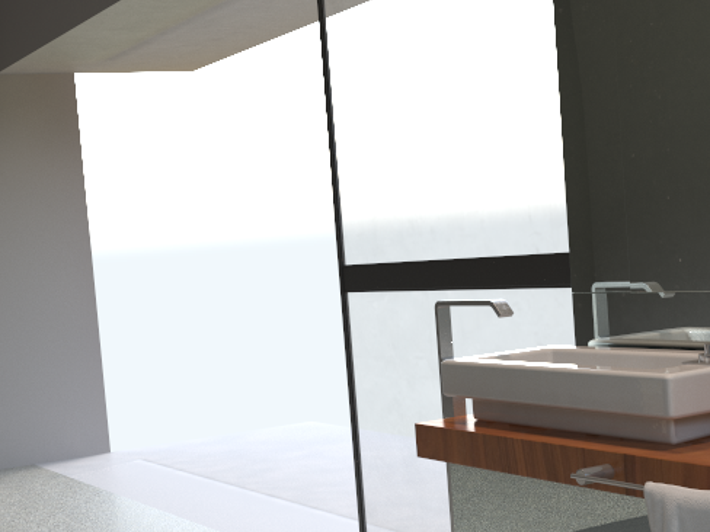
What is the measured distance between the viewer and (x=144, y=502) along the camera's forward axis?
608 centimetres

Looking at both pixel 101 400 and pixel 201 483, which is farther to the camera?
pixel 101 400

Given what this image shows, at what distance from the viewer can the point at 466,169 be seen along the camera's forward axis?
6.27m

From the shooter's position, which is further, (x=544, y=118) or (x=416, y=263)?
(x=544, y=118)

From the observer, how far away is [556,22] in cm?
330

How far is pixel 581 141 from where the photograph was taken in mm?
3256

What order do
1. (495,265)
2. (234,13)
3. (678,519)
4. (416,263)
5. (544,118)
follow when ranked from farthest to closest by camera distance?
1. (234,13)
2. (544,118)
3. (416,263)
4. (495,265)
5. (678,519)

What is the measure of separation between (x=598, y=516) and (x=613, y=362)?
0.48 metres

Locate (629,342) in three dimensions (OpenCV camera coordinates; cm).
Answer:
(66, 19, 316)

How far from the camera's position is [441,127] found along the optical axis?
641 cm

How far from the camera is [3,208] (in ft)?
24.6

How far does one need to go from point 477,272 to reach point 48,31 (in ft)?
11.9

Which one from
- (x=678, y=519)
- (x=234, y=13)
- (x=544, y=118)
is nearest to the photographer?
(x=678, y=519)

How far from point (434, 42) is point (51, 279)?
2.73 metres

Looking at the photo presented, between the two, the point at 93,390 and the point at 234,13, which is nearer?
the point at 234,13

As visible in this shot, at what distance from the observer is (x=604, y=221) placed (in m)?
3.20

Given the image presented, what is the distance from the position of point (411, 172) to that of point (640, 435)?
4058 mm

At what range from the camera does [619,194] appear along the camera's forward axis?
3.16m

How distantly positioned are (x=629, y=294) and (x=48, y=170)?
17.0 feet

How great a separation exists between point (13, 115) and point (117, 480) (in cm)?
230

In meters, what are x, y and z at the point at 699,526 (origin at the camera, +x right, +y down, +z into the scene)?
(0.59, 0.45, 2.24)

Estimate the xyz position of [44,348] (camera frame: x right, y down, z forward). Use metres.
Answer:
(-1.86, 0.49, 7.60)

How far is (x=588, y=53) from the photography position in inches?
127
